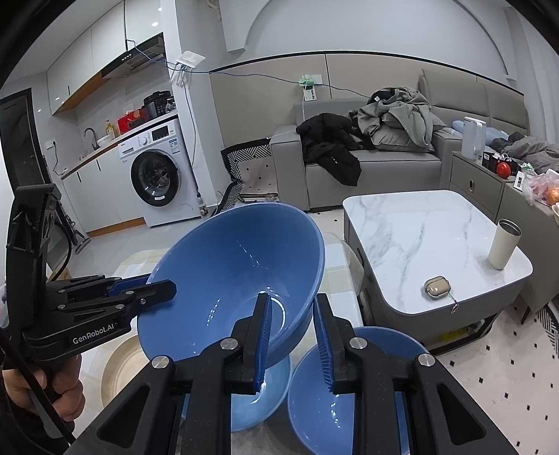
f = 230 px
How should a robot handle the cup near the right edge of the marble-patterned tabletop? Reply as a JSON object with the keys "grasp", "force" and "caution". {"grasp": "around the sides of the body", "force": "gentle but firm", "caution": "keep it upright in case it holds liquid, and lift it clear of the table edge"}
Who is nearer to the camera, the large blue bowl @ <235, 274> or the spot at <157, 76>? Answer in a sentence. In the depth comparison of the large blue bowl @ <235, 274> and the spot at <157, 76>, the closer one is the large blue bowl @ <235, 274>.
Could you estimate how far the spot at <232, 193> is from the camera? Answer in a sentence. The distance from the camera to the spot at <232, 193> comes out to 2.2 metres.
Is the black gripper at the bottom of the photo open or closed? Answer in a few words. Open, fingers apart.
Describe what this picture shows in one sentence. A black gripper is in front of several blue bowls, one of them held up by another black arm at the left, in a room with a marble-patterned table, a grey sofa with clothes on it and a white washing machine.
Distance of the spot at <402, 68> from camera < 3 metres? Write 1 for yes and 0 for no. 1
